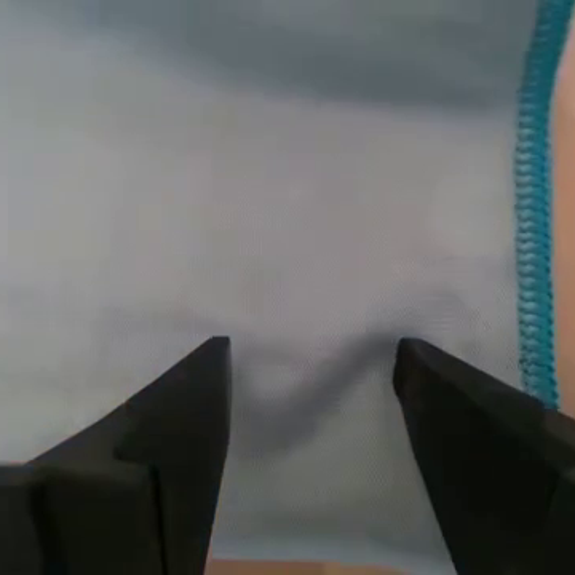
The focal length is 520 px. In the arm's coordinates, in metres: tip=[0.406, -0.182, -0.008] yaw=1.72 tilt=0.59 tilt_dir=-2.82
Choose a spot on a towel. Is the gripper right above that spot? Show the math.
Towel: pixel (313, 360)
Where the gripper would land: (312, 378)
Offset right in the image ~ 0.001 m
Offset up in the image ~ 0.004 m
Image right, in the arm's axes = (cos(yaw), sin(yaw)) = (cos(1.72), sin(1.72)) = (-0.149, 0.989)
Image up, in the arm's axes = (-sin(yaw), cos(yaw)) = (-0.989, -0.149)
Move = offset right * image right + offset up * image up = 0.001 * (-0.149, 0.989) + 0.004 * (-0.989, -0.149) = (-0.004, 0.000) m
Goal = tip + move = (0.406, -0.182) + (-0.004, 0.000) = (0.402, -0.182) m
Length of the move = sqrt((-0.004)**2 + 0.000**2) = 0.004 m
Lined up (within 0.02 m)? 0.004 < 0.02, so yes
